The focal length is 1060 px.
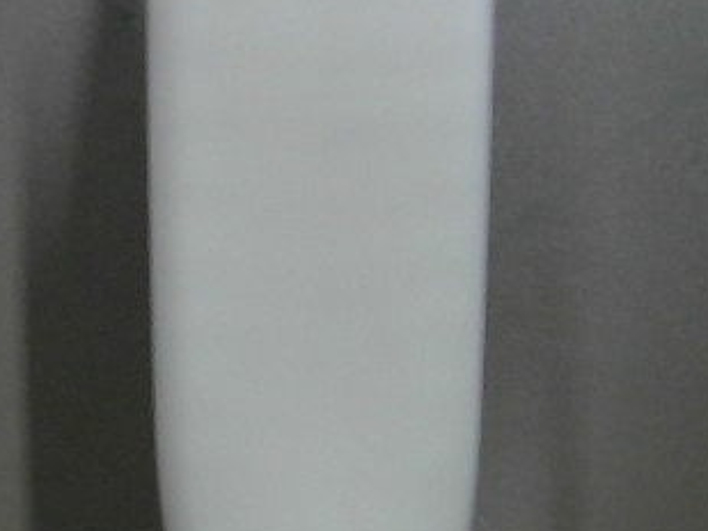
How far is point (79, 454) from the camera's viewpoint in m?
0.208

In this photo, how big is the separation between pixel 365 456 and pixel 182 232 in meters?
0.030

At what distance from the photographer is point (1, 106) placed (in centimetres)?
20.5

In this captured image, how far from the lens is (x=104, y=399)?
209 millimetres

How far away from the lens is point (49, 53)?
20.6cm

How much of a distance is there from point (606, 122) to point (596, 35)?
0.057ft

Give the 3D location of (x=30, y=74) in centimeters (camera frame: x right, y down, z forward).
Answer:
(-6.4, -3.8, 20.6)

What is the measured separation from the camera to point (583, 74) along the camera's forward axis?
0.221 meters

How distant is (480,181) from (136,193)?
0.110 metres

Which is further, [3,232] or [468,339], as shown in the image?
[3,232]

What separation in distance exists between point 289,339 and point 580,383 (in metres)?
0.127

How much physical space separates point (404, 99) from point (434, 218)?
0.041 ft

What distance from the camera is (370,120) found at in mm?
107

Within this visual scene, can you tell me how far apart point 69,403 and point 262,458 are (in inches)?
4.38

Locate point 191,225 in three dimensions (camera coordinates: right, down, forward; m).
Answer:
(-0.016, -0.004, 0.107)

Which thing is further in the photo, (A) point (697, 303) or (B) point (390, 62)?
(A) point (697, 303)

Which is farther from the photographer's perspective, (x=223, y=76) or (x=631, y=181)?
(x=631, y=181)

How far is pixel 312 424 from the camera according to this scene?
0.353 ft

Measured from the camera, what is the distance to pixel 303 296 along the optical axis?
107mm

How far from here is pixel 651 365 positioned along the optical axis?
0.224 metres

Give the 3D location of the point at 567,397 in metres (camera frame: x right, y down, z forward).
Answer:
(0.043, 0.027, 0.221)
